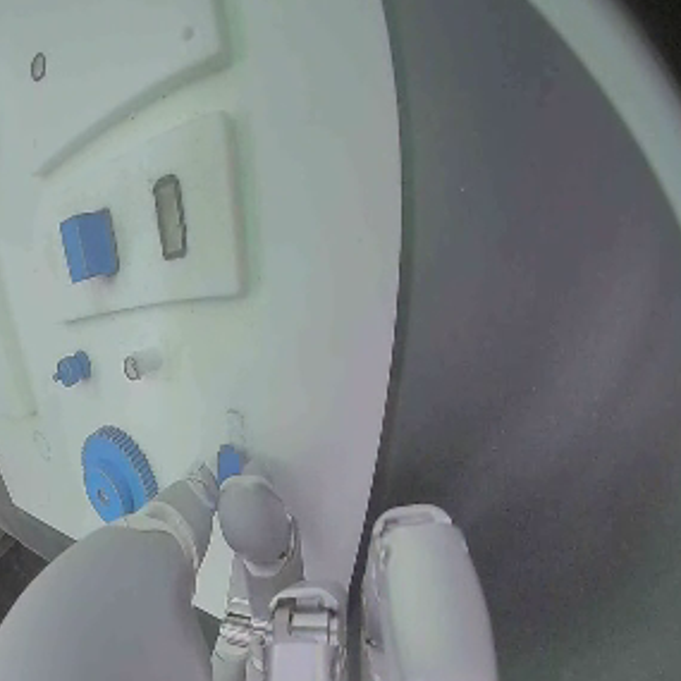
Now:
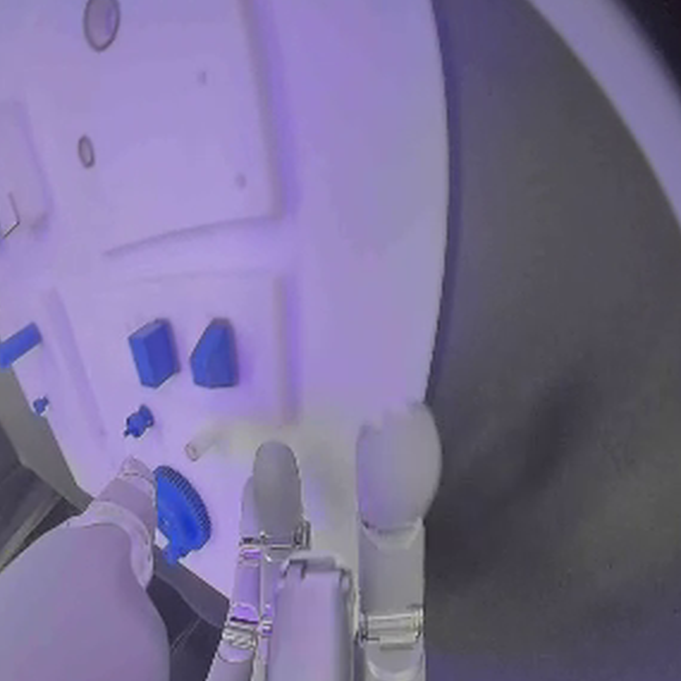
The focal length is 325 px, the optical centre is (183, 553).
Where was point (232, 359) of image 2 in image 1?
[178, 219]
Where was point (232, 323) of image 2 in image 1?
[179, 179]
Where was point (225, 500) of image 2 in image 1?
[172, 440]
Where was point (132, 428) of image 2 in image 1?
[62, 374]
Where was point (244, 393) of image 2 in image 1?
[193, 267]
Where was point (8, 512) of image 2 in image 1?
out of view
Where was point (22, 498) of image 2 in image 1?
out of view
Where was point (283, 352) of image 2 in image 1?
[236, 198]
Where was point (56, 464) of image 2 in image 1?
out of view
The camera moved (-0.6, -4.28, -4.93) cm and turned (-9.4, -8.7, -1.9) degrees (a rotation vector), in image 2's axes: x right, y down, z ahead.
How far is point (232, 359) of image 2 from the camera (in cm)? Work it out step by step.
In image 1: (178, 219)
Lens distortion: too large to triangulate
Depth by eye ≈ 12.2 cm
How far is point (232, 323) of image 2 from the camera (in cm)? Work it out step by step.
In image 1: (179, 179)
Lens distortion: too large to triangulate
Depth by eye ≈ 11.6 cm
